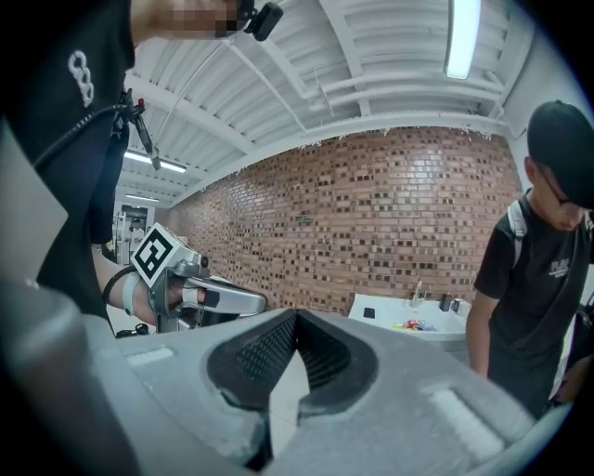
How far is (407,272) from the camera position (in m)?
0.986

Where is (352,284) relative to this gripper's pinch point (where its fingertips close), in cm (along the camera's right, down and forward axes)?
(50.4, 36.6, 110.3)

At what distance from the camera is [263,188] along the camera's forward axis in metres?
1.784

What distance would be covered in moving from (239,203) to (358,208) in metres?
1.648

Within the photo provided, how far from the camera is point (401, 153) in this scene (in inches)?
40.29

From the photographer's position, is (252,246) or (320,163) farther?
(252,246)

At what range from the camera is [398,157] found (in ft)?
3.403

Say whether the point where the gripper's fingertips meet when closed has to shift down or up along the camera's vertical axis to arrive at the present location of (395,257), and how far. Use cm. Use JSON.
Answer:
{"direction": "down", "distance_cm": 9.8}

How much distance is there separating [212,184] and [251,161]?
3.837 feet

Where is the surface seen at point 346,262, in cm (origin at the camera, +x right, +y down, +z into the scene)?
(44.9, 21.6, 124.8)

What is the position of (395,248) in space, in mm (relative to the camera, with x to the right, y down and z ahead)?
(827, 80, 1049)

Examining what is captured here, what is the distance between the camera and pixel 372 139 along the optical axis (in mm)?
1152

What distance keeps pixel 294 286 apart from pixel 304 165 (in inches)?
54.21

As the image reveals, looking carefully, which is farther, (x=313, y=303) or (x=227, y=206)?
(x=227, y=206)

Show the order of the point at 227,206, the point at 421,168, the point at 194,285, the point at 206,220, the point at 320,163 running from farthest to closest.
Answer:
the point at 206,220, the point at 227,206, the point at 320,163, the point at 421,168, the point at 194,285

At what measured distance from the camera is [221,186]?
2.301 meters

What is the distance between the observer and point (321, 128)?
51.40 inches

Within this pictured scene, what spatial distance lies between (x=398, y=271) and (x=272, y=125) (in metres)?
2.316

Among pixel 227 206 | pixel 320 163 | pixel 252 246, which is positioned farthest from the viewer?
pixel 227 206

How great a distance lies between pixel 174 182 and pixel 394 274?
16.574 ft

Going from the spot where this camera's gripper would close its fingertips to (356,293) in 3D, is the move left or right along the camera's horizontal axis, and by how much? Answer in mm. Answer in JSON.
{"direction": "right", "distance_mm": 544}

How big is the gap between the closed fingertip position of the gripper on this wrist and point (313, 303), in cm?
142.1

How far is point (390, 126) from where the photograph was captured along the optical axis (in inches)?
41.78

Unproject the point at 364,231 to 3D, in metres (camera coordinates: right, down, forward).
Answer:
(0.592, -0.073, 1.185)

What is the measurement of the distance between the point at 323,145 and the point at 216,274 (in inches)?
100.59

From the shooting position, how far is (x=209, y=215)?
8.020 ft
